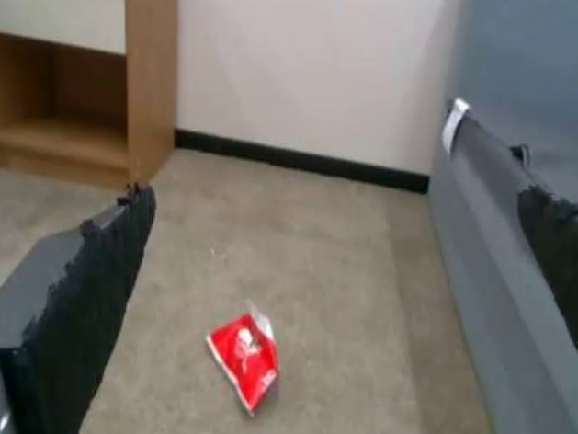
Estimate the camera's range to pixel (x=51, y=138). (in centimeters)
121.7

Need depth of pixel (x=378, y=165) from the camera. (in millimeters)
1406

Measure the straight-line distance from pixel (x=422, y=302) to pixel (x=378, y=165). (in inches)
20.3

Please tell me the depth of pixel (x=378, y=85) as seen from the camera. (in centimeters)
133.7

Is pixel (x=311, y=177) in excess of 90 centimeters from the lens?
Yes

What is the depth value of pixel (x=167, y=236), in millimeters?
1048

